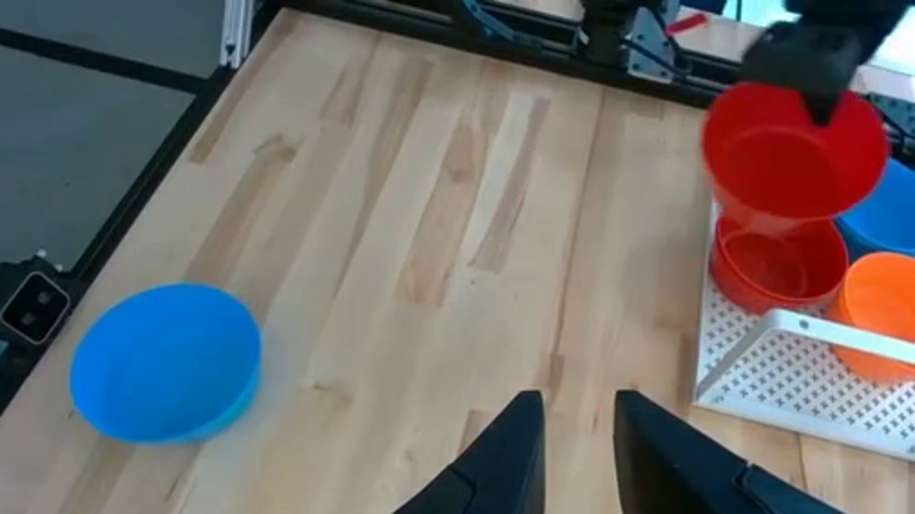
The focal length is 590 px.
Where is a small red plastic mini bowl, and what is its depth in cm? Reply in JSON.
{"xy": [781, 270], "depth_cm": 55.7}
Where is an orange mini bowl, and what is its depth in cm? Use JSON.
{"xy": [897, 299], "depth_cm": 54.6}
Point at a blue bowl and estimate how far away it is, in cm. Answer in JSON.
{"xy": [165, 368], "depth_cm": 43.9}
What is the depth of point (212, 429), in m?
0.405
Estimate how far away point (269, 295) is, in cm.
48.4
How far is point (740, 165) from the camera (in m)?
0.432
